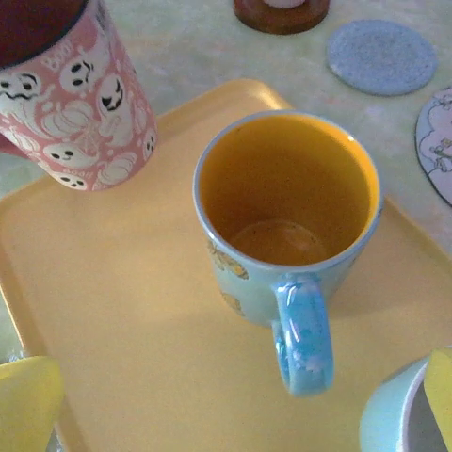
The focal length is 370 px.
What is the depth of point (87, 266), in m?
0.27
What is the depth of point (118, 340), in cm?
24.5
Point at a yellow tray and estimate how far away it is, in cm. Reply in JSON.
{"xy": [108, 286], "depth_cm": 26.4}
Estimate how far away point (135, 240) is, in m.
0.28
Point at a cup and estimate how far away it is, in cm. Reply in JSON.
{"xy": [69, 108], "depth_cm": 18.1}
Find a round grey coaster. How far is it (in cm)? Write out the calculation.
Pixel: (379, 56)
Opposite edges: (328, 57), (436, 57)
Span in the image = 436 - 328 = 108 px
True span ≈ 10.6 cm
Distance = focal length * true span / span in the image = 370 * 10.6 / 108 = 36.3 cm
